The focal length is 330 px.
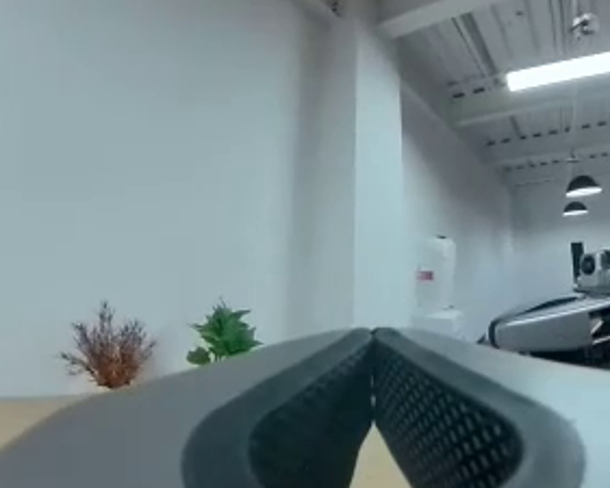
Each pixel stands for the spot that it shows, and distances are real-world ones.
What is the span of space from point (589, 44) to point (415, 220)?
349.4 cm

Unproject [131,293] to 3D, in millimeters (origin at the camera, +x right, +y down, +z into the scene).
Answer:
(-885, 276, 1674)

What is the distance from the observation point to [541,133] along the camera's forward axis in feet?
16.42

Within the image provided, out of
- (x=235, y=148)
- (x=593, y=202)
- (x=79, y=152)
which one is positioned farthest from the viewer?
(x=593, y=202)

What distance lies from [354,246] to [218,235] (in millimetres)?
958

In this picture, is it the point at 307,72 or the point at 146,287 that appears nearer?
the point at 146,287

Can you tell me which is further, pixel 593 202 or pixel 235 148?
pixel 593 202

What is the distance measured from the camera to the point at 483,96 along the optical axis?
442.0cm

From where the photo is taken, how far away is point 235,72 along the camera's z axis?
2.06 m

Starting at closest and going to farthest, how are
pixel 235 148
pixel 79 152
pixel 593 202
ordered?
pixel 79 152 < pixel 235 148 < pixel 593 202

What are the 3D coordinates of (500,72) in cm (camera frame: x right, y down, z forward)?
(287.5, -249.4, 381.8)

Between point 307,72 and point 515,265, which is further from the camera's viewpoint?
point 515,265

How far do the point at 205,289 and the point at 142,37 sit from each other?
4.857 ft

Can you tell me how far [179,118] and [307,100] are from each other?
45.38 inches

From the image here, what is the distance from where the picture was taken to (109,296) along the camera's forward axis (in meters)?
1.59

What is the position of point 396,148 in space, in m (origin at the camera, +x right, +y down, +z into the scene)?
(0.829, -0.869, 2.828)

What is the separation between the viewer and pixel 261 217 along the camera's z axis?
2.30m

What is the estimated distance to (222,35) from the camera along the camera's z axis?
1947mm

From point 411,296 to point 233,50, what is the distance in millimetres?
2688

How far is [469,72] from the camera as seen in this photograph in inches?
155.46

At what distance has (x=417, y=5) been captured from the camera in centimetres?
230.2

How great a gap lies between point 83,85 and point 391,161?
2.35 meters

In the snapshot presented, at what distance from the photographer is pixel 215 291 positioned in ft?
6.72
